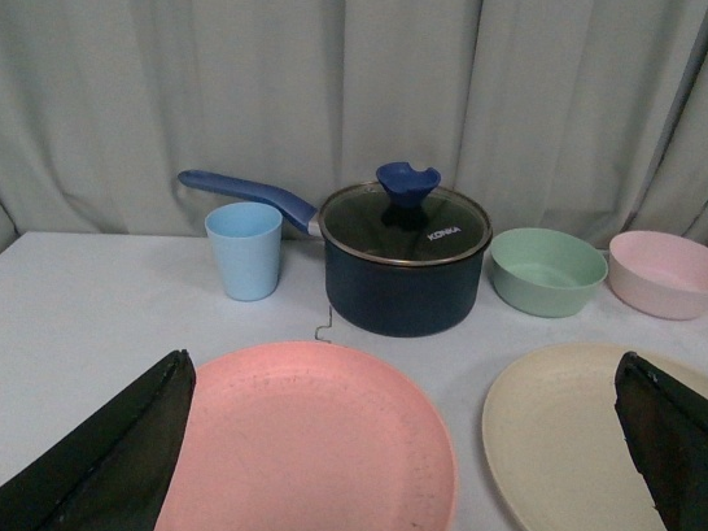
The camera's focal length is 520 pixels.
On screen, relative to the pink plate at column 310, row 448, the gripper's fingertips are higher.
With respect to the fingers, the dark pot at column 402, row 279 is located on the right.
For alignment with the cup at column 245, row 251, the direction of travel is left.
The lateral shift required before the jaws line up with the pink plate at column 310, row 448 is 36mm to the left.
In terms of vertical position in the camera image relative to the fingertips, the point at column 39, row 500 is further down.
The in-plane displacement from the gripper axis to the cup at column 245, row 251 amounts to 107mm to the left and 186mm down.
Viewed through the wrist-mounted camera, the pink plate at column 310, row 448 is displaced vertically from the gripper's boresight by 254mm down.
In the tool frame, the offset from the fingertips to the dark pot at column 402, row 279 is 41mm to the right, 187mm down and 307mm forward.
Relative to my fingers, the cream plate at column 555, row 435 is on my right.
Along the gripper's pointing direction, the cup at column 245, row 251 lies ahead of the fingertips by 356mm.
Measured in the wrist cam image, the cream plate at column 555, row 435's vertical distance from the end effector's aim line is 255mm down.
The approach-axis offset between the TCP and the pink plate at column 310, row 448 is 181mm.
